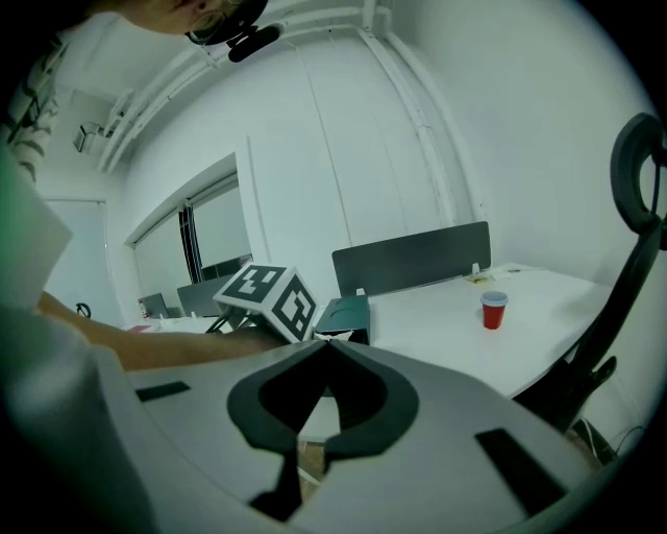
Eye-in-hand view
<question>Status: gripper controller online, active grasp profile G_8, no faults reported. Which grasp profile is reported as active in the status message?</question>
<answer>The active grasp profile is G_8.</answer>
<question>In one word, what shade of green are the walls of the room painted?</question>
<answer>White</answer>
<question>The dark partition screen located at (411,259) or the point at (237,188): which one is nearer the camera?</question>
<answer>the dark partition screen located at (411,259)</answer>
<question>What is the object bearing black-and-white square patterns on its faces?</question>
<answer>It is a cube covered with fiducial markers.</answer>
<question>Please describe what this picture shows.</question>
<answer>A wide-angle view from a gripper shows a white-walled office with desks, dark dividers, window blinds, and a person whose arm extends into the scene.</answer>
